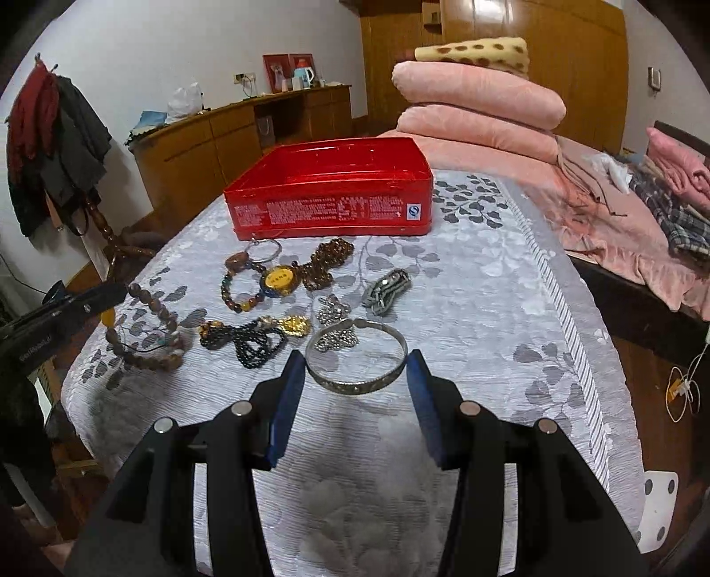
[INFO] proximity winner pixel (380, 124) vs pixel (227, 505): Pixel (227, 505)
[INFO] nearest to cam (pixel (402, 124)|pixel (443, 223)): Pixel (443, 223)
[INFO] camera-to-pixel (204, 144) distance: 51.2 inches
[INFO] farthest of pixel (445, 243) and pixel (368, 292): Pixel (445, 243)
